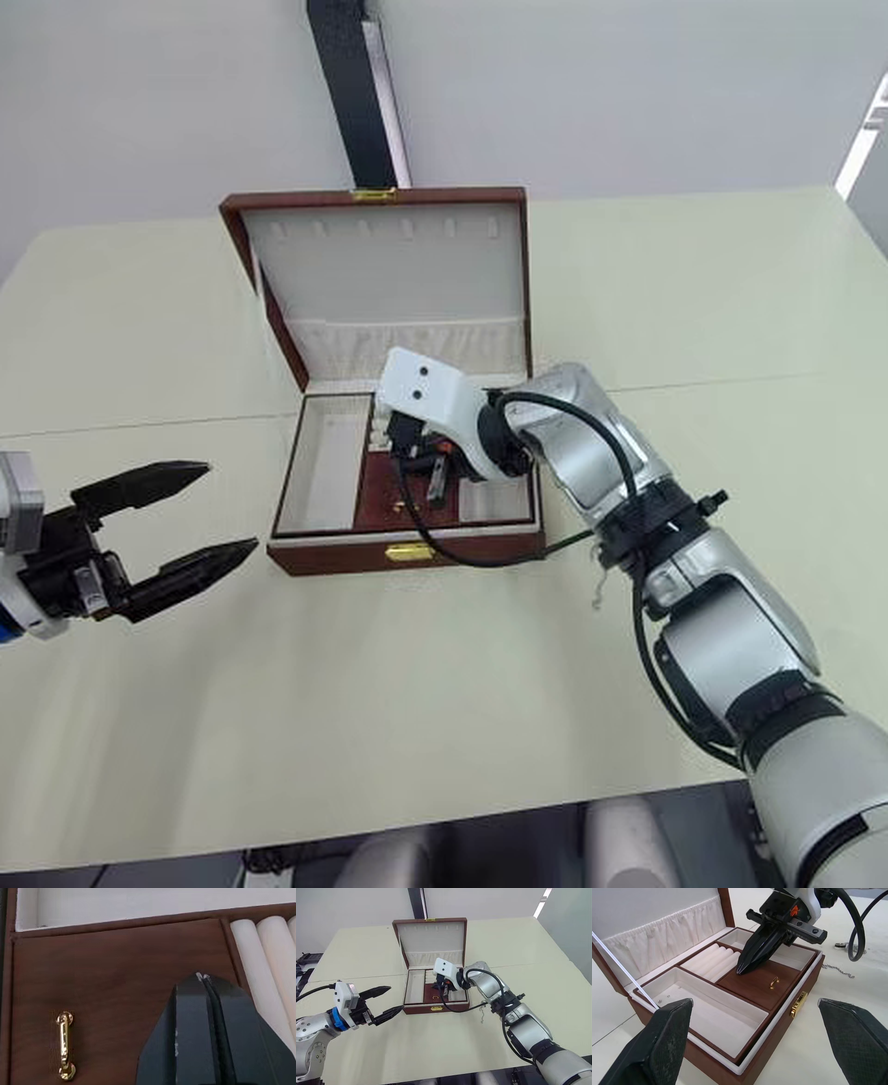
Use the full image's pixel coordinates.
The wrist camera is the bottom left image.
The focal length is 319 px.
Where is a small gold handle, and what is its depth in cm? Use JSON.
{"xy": [64, 1046], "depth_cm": 9.5}
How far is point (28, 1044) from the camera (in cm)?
9.7
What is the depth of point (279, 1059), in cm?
6.2
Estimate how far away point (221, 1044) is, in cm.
6.4
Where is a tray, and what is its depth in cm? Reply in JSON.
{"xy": [121, 997], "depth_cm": 10.5}
